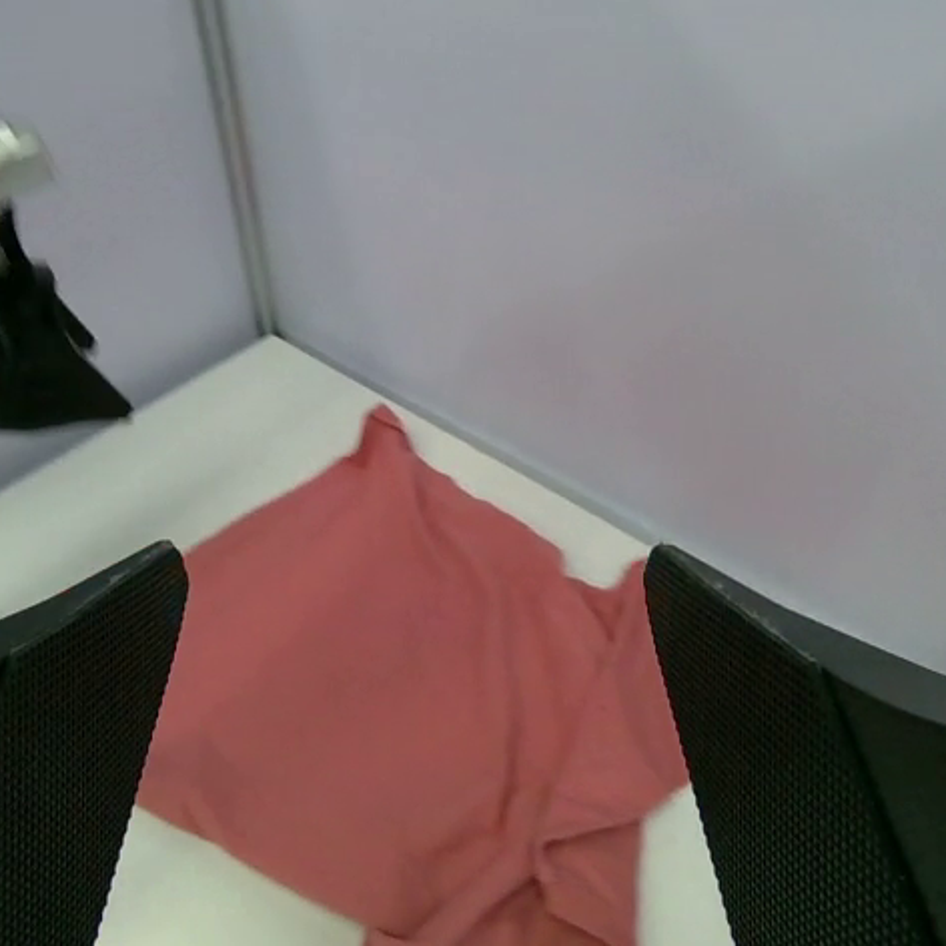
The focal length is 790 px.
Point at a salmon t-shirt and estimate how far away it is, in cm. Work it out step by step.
Location: (415, 724)
Edges: (319, 901), (538, 537)
Apparent span = sqrt((538 - 319)^2 + (901 - 537)^2) = 425 px
Real span: about 38.0 cm
Distance from the camera = focal length * real span / apparent span = 790 * 38.0 / 425 = 70.6 cm
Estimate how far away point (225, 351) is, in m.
1.084
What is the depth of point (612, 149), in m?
0.624
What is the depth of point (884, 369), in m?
0.573
